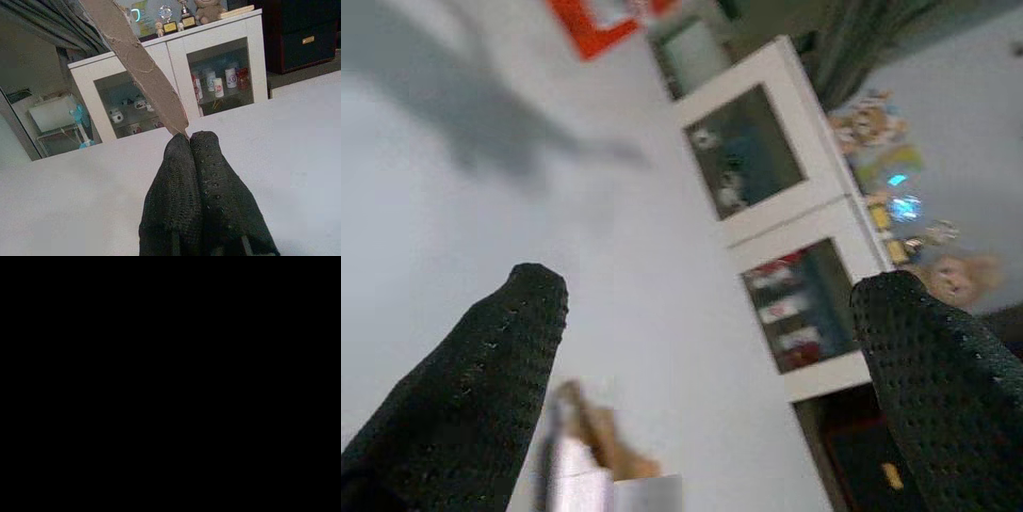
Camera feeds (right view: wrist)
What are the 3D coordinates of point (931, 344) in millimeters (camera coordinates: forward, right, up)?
(74, 43, -16)

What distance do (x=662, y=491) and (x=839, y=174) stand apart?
29.87 inches

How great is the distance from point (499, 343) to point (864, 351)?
7.4 cm

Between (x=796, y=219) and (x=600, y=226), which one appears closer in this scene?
(x=600, y=226)

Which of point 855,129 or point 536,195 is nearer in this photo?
point 536,195

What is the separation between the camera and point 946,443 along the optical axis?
68 millimetres

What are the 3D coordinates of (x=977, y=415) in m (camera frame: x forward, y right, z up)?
(0.063, 0.044, -0.024)

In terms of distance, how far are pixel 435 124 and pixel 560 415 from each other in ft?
0.563

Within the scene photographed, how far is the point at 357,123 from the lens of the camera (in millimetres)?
199

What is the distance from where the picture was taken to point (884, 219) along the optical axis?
3.428ft

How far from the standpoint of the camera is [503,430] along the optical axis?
68 mm

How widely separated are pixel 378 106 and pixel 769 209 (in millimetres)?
786

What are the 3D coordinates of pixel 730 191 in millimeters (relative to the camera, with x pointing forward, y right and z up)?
(988, 114, 138)

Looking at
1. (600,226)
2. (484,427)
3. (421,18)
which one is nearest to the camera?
(484,427)

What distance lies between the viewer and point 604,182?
1.204 ft

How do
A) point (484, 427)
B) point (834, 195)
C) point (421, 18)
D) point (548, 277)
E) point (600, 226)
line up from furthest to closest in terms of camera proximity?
point (834, 195), point (600, 226), point (421, 18), point (548, 277), point (484, 427)

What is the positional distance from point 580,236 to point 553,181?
43 millimetres

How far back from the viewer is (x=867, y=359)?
0.092m

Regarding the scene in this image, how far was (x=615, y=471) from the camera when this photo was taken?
0.234 m

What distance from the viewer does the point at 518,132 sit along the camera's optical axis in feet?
0.970

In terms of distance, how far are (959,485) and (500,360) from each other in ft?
0.238

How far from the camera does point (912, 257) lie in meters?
1.023

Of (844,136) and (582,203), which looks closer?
(582,203)
